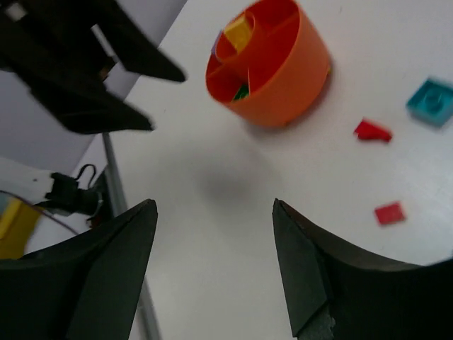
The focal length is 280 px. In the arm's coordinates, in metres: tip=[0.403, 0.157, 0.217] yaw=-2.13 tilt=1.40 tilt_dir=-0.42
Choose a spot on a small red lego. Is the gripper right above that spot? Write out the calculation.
Small red lego: pixel (369, 130)
Where the gripper would land: (344, 255)
Error right in the picture ≈ 0.055 m
Error up in the picture ≈ 0.119 m
Picture right, in the arm's axes = (cos(yaw), sin(yaw)) = (cos(-2.13), sin(-2.13)) = (-0.531, -0.848)
Picture up, in the arm's axes = (-sin(yaw), cos(yaw)) = (0.848, -0.531)
Move = error right × picture right + error up × picture up = 0.055 × (-0.531, -0.848) + 0.119 × (0.848, -0.531) = (0.072, -0.110) m
Goal = tip + move = (0.403, 0.157) + (0.072, -0.110) = (0.475, 0.047) m
Distance to move = √(0.072² + (-0.110)²) = 0.131 m
Lined up (within 0.02 m)? 0.131 ≥ 0.02, so no
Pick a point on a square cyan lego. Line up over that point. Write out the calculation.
Square cyan lego: pixel (429, 105)
Where the gripper would land: (344, 255)
Error right in the picture ≈ 0.111 m
Error up in the picture ≈ 0.119 m
Picture right, in the arm's axes = (cos(yaw), sin(yaw)) = (cos(-2.13), sin(-2.13)) = (-0.531, -0.848)
Picture up, in the arm's axes = (-sin(yaw), cos(yaw)) = (0.848, -0.531)
Move = error right × picture right + error up × picture up = 0.111 × (-0.531, -0.848) + 0.119 × (0.848, -0.531) = (0.042, -0.157) m
Goal = tip + move = (0.403, 0.157) + (0.042, -0.157) = (0.445, 0.000) m
Distance to move = √(0.042² + (-0.157)²) = 0.163 m
Lined up already (within 0.02 m)? 0.163 ≥ 0.02, so no
